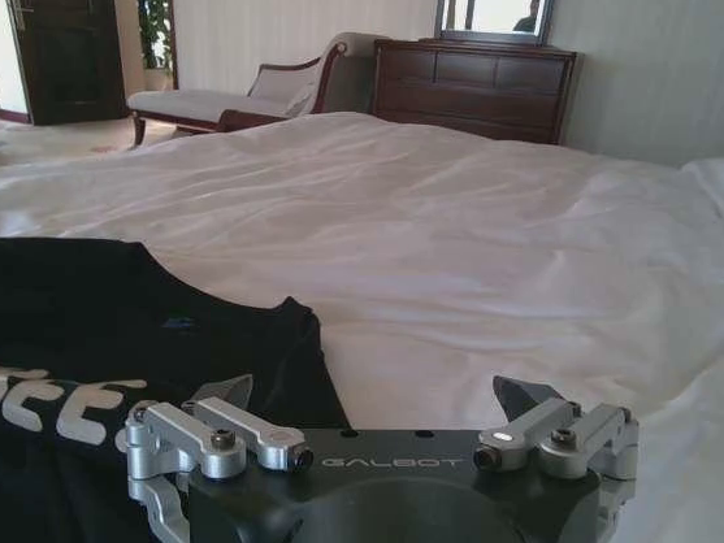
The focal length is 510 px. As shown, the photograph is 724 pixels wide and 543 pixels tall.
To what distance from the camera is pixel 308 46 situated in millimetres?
3717

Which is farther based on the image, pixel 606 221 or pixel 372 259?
pixel 606 221

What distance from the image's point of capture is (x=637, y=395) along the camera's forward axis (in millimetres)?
406

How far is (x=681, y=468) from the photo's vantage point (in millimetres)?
331

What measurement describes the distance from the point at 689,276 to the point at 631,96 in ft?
9.123

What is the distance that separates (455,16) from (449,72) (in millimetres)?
558

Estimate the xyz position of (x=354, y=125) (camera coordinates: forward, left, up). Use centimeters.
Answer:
(152.3, 2.4, 43.9)

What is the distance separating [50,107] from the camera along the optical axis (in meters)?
4.342

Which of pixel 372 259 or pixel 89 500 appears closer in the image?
pixel 89 500

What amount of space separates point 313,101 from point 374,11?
2.963 ft

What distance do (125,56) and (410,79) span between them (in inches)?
127.04

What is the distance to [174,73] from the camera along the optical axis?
14.229ft

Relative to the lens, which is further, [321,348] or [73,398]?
[321,348]

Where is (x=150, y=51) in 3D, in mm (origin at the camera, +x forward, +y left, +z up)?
(5357, 2272, 2366)

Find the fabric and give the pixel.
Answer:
[85, 383]

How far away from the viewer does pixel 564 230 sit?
0.737 m

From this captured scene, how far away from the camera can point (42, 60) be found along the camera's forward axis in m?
4.185

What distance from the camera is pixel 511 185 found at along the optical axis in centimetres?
99.1
